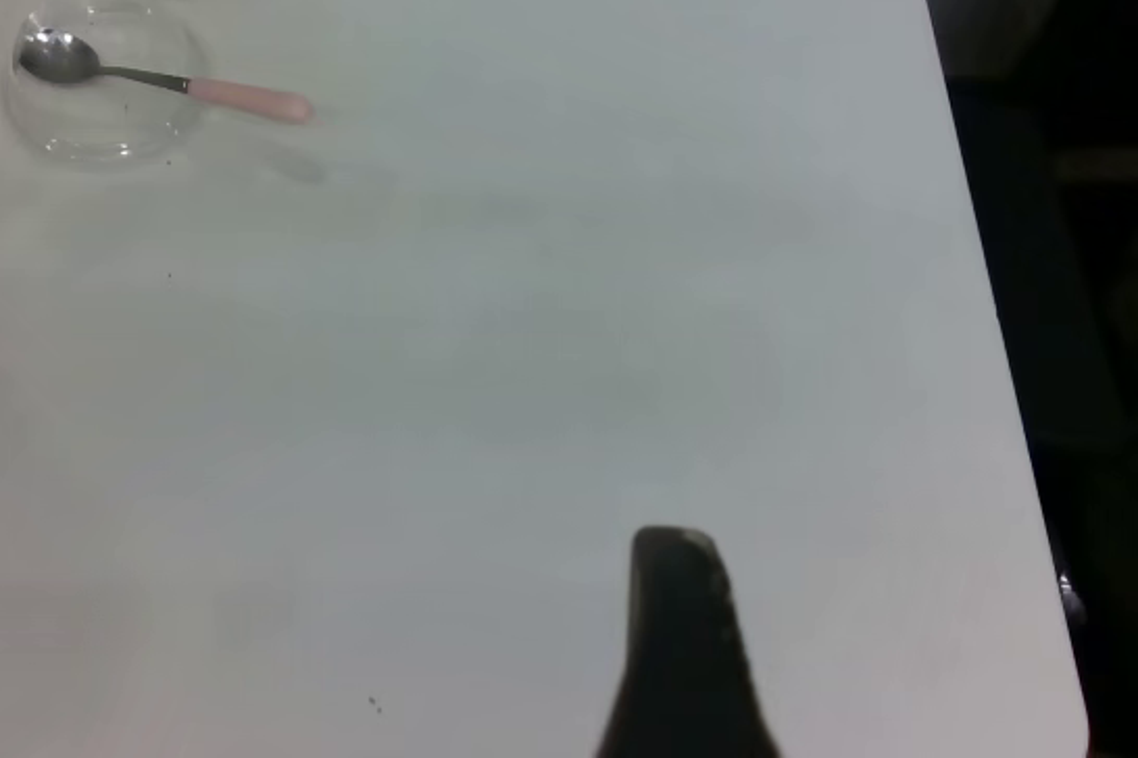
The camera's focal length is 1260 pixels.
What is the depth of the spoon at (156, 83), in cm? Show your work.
Physical span ≈ 12.8 cm
Endpoints: (21, 47), (301, 122)
Apparent span = sqrt((301 - 21)^2 + (122 - 47)^2) = 290 px
Depth = focal length * physical span / apparent span = 1260 * 12.8 / 290 = 55.6 cm
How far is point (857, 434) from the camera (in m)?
0.497
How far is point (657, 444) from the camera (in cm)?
49.2
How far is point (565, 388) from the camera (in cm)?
50.1
